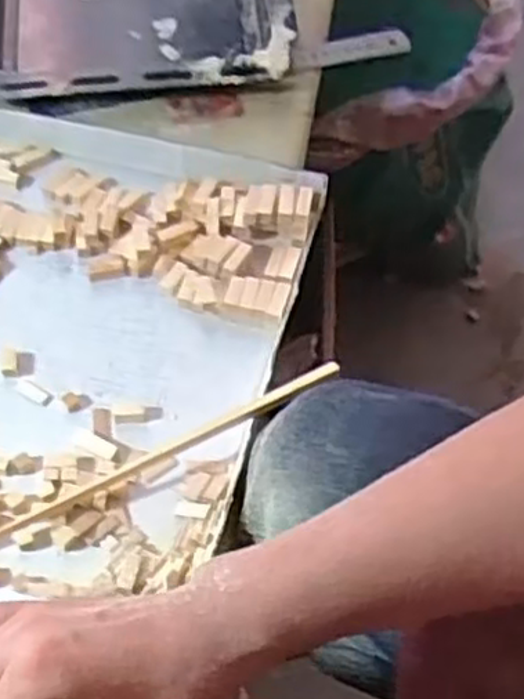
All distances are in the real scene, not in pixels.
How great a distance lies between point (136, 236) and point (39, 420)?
0.516ft

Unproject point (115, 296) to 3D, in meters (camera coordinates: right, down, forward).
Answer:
(-0.105, -0.036, 0.635)

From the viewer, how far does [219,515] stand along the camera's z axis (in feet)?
1.703

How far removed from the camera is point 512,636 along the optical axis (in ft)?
1.426

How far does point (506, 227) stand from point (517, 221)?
4.1cm

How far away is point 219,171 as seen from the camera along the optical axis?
2.308ft

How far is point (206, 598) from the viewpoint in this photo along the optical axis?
0.352 metres

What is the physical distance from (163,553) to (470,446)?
0.710 ft

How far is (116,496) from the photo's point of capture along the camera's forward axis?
0.536 meters

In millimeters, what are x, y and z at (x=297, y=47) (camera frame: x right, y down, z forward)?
(24, -242, 800)

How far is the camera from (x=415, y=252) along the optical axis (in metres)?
1.455

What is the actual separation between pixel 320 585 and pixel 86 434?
0.256m

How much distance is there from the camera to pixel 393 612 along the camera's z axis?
1.175 ft

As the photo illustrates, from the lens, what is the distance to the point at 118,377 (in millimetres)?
598

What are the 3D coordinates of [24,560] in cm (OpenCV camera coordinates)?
(-14.2, 12.6, 50.6)

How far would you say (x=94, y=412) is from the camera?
22.67 inches

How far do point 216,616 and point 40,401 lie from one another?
0.279 metres

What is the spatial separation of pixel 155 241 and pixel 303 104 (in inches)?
7.82
